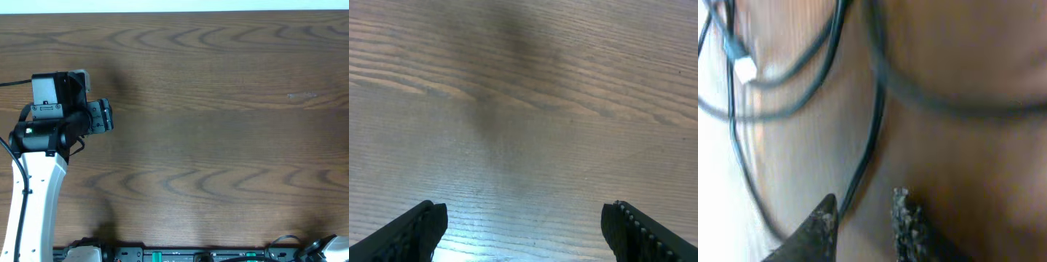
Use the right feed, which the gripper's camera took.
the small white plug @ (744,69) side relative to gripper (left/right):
left
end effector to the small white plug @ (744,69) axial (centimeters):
12.6
